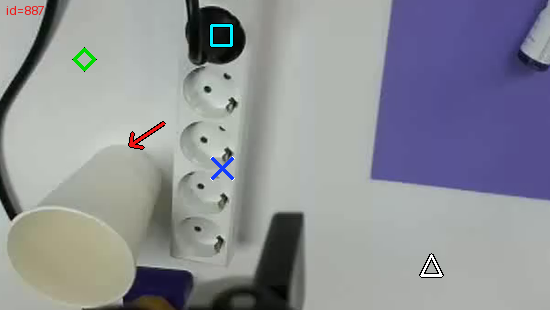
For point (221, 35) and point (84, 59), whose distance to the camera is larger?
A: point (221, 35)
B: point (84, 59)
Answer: B
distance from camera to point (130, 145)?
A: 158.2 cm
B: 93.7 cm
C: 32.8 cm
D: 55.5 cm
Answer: D
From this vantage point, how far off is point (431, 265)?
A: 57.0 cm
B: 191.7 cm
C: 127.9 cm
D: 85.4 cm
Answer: A
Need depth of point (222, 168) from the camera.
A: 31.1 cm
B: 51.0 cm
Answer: B
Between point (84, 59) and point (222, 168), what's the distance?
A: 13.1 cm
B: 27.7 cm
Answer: A
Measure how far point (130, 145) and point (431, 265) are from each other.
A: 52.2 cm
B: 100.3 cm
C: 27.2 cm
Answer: C
